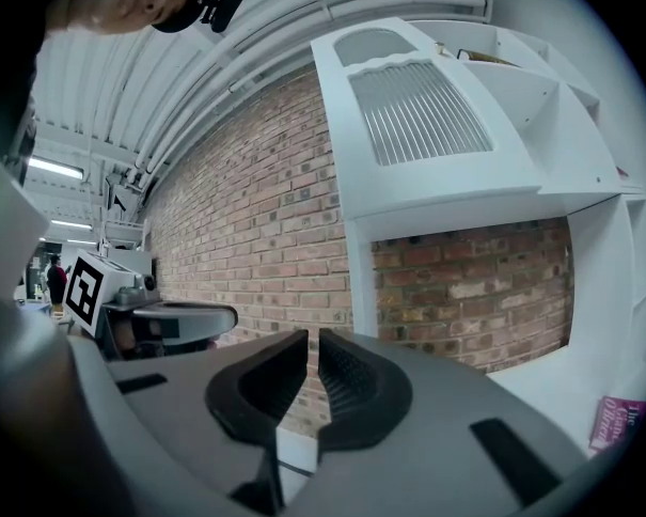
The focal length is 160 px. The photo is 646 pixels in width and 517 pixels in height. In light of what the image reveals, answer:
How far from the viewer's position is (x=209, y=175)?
0.90m

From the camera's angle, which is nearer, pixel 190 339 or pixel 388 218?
pixel 190 339

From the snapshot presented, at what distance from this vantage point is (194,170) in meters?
1.01

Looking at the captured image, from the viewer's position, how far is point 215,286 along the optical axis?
0.80 meters

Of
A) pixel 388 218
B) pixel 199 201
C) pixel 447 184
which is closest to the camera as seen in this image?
pixel 447 184

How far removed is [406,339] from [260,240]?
2.198ft

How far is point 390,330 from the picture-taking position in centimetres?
47.1

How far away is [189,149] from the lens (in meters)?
1.15

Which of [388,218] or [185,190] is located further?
[185,190]

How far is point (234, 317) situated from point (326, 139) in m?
0.71

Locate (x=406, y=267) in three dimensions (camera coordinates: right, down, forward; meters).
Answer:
(0.251, 0.028, 0.459)

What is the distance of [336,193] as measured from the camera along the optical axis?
0.55 m

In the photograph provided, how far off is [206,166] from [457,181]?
1.42 m

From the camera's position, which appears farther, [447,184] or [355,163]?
[355,163]

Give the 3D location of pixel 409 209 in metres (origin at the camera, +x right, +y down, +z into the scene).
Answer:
(0.116, -0.064, 0.197)

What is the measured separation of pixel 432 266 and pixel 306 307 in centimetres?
43.9

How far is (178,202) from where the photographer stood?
1.09 m

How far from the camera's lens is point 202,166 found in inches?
37.82

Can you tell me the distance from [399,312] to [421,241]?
0.22 m

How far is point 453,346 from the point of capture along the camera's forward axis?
390mm

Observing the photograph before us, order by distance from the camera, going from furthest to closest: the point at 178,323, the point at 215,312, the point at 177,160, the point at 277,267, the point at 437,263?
the point at 177,160 > the point at 277,267 > the point at 437,263 > the point at 215,312 > the point at 178,323

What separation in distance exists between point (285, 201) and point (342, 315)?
49.2 centimetres

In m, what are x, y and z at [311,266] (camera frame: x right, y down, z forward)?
(-0.042, 0.029, 0.578)
